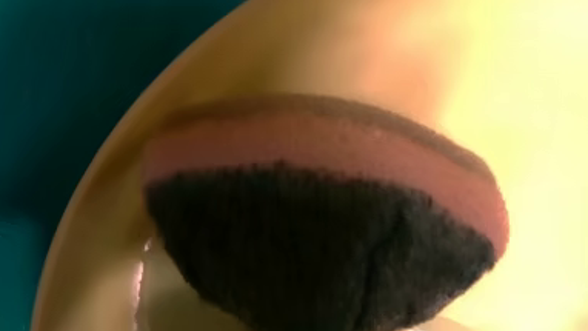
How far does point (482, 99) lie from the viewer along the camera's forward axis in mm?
103

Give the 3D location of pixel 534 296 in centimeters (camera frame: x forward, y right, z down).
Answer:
(12.0, 5.9, 3.2)

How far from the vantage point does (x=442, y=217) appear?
0.08 m

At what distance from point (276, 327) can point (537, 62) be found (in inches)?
2.99

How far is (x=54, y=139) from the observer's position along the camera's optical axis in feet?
0.33

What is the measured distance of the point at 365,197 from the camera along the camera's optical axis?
75mm

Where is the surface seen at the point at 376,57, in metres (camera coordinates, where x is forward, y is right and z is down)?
(0.097, 0.016, -0.021)

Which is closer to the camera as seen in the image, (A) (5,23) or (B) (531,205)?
(A) (5,23)

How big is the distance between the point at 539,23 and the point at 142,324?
0.11 metres

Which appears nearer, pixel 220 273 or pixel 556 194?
pixel 220 273

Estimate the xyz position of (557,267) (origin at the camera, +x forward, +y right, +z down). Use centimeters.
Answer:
(11.8, 6.4, 2.5)

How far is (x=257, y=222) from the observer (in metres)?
0.08

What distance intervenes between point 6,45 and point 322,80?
0.06m

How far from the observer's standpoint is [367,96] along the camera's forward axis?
98 mm

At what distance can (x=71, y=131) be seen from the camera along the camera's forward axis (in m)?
0.10

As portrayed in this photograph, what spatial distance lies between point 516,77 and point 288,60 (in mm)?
48

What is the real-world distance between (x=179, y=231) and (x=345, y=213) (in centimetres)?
2.6

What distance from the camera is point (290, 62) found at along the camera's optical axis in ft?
0.31

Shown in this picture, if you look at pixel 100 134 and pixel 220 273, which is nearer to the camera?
pixel 220 273

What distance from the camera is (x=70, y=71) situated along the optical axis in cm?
9.6
